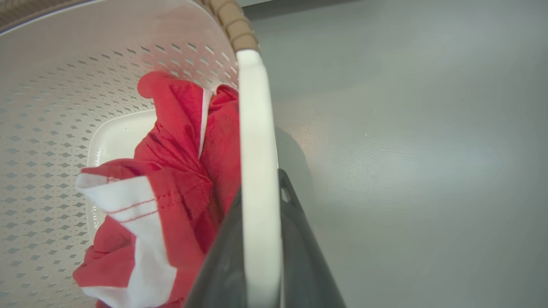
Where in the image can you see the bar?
(252, 107)

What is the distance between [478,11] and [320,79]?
154mm

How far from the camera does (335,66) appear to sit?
0.206m

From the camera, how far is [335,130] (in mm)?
203

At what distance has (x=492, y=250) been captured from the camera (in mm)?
173

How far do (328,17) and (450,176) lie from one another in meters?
0.192

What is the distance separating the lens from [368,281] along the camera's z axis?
191mm

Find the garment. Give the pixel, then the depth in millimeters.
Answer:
(179, 141), 157 millimeters

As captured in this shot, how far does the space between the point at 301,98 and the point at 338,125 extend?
0.046 meters

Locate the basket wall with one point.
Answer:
[64,85]

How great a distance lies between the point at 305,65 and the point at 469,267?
24.0 centimetres

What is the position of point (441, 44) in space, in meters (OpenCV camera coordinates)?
(0.152, -0.115, 0.184)

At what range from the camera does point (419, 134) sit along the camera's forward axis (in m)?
0.185

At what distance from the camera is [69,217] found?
242 mm

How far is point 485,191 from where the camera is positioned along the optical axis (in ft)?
0.578

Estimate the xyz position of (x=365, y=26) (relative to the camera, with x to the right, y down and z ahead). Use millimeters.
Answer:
(88, -140, 201)

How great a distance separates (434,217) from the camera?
0.597 ft
